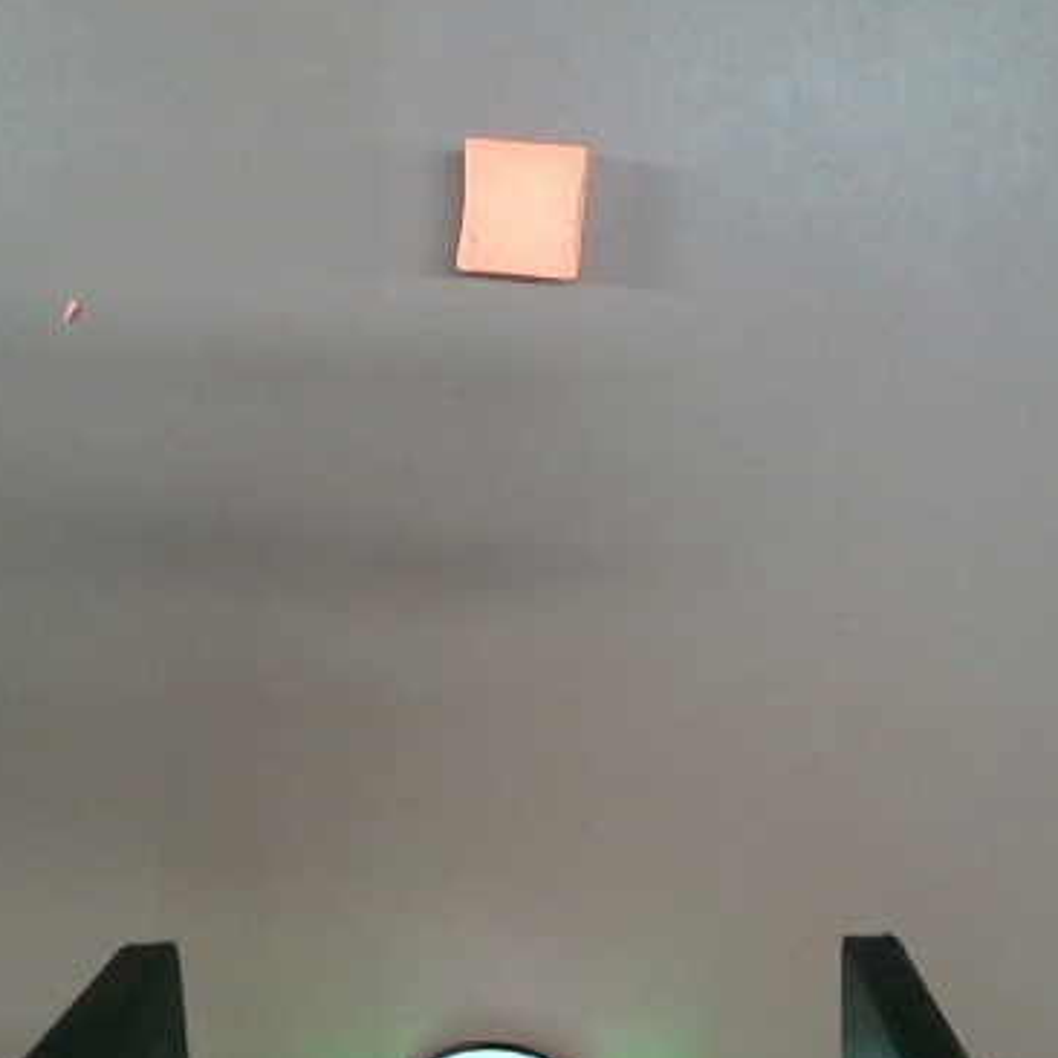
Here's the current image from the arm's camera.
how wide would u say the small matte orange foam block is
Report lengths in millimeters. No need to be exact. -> 57
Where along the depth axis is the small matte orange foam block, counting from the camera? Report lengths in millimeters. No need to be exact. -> 545
